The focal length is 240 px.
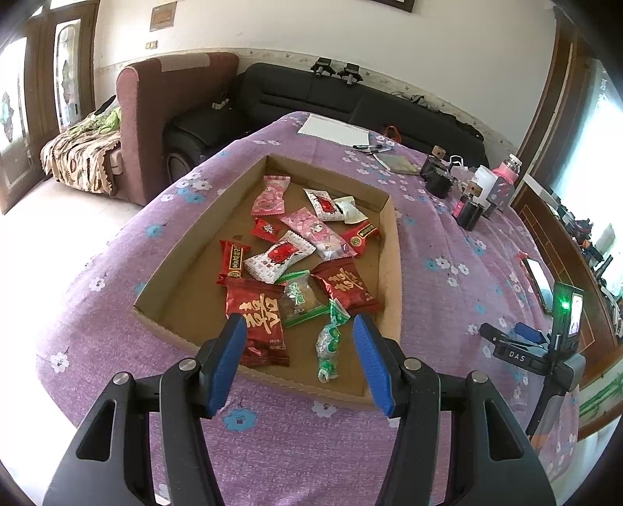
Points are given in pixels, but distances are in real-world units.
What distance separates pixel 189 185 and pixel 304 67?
5.426 ft

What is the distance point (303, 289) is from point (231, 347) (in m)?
0.127

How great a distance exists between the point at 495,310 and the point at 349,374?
28.1cm

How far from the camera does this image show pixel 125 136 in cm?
93.2

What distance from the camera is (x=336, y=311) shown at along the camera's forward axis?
8.06 inches

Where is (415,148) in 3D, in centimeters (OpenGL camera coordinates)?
(75.5, 70.4, -133.2)

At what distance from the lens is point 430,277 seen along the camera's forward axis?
0.969 feet

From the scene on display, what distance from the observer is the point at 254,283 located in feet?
0.677

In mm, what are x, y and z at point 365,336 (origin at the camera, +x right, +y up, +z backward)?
(27, -33, -91)

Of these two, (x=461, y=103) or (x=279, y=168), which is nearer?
(x=279, y=168)

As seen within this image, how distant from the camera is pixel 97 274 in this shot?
0.184 meters

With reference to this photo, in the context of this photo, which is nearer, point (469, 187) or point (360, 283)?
point (360, 283)

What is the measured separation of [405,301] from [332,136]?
19.06 inches

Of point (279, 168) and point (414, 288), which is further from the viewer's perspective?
point (279, 168)

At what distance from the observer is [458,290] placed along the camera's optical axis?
0.290 m

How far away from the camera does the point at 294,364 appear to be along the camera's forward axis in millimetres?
184

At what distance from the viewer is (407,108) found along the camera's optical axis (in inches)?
49.06

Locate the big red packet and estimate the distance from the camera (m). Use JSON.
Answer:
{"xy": [257, 323], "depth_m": 0.182}
